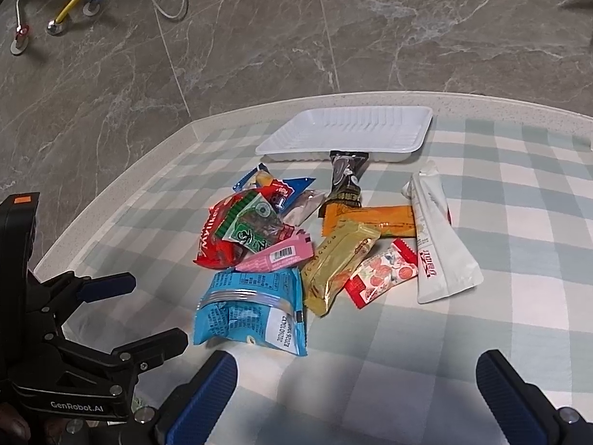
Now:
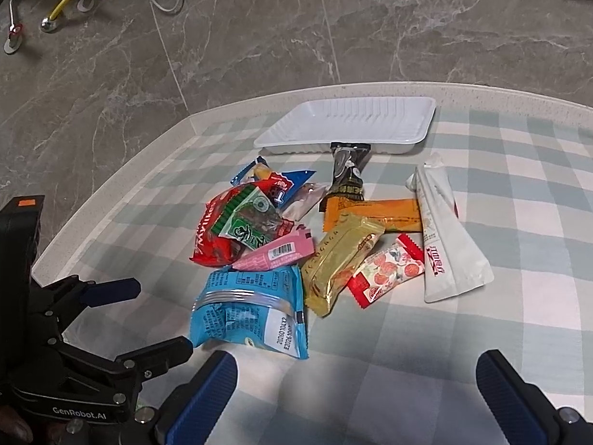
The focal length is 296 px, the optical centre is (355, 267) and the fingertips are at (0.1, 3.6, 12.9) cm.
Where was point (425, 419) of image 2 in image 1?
[416, 413]
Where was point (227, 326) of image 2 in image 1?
[229, 325]
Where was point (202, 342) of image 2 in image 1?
[205, 339]
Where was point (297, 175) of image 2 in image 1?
[297, 182]
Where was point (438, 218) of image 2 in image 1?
[431, 224]
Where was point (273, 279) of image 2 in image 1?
[274, 280]
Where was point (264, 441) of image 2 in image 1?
[263, 433]
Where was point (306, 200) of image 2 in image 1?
[306, 206]
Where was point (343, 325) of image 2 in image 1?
[340, 324]
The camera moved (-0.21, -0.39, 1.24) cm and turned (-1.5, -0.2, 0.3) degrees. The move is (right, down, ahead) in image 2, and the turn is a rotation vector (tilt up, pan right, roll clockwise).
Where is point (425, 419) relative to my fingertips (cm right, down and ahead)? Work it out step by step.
Same point in image 1: (416, 413)
Lens distortion: too large to triangulate
Depth by eye ≈ 16.3 cm
Right of the camera ≈ 4.3 cm
Down from the camera ≈ 9.5 cm
Offset = (right, down, depth) − fingertips = (4.3, 9.5, 16.3) − (0.1, 3.6, 12.9) = (4.2, 5.9, 3.4) cm
Would closing now pinch that exact spot? no
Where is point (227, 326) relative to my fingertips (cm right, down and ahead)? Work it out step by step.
Same point in image 1: (229, 325)
Lens distortion: small
Corrected for the turn = (229, 325) rotated by (1.5, 0.2, -0.3) degrees = (231, 318)
Disparity in y = 318 − 326 = -8 px, too small to triangulate
Depth by eye ≈ 20.1 cm
Right of the camera ≈ -9.5 cm
Down from the camera ≈ 4.4 cm
Offset = (right, down, depth) − fingertips = (-9.5, 4.4, 20.1) − (0.1, 3.6, 12.9) = (-9.6, 0.8, 7.2) cm
Would closing now pinch that exact spot? no
